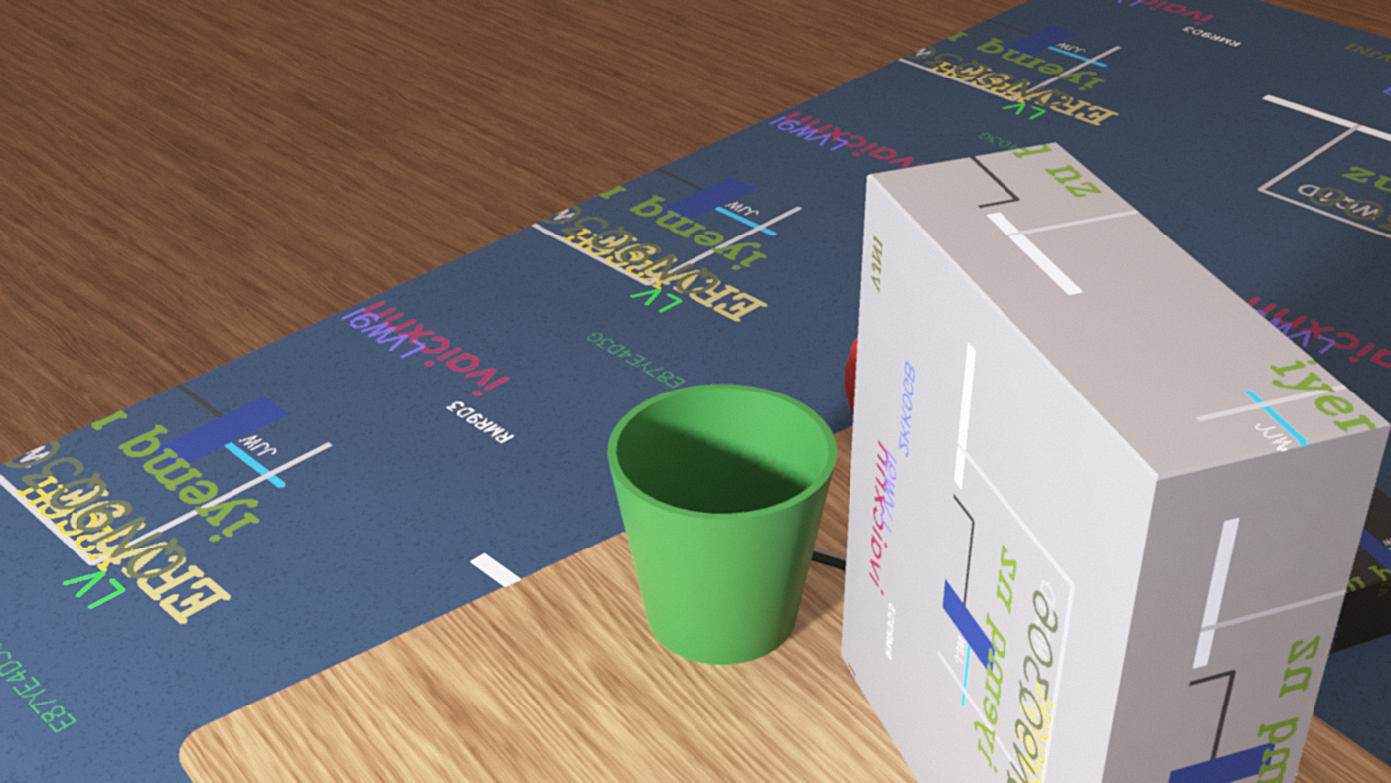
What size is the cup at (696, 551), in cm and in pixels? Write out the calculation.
Actual span: about 9.9 cm
Endpoints: (672, 651), (738, 385)
Span in pixels = sqrt((738 - 672)^2 + (651 - 385)^2) = 274 px
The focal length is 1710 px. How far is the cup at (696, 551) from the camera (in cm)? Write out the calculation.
Depth = focal length * actual span / span in pixels = 1710 * 9.9 / 274 = 61.8 cm
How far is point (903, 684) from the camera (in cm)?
56.3
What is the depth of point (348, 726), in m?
0.592
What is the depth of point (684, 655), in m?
0.618
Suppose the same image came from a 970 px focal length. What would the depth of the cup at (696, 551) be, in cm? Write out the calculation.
Depth = focal length * actual span / span in pixels = 970 * 9.9 / 274 = 35.0 cm
